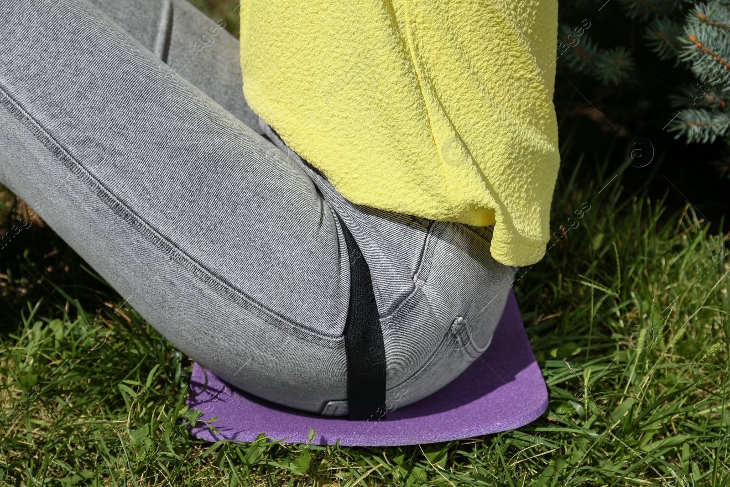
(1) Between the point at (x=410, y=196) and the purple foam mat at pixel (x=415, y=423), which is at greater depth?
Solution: The purple foam mat at pixel (x=415, y=423)
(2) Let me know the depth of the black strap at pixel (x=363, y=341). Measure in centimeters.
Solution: 69.3 centimeters
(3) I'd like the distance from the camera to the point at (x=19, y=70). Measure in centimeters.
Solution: 64.5 centimeters
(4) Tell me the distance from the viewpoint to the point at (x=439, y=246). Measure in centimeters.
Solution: 68.5 centimeters
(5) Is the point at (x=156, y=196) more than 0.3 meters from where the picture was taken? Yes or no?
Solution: Yes
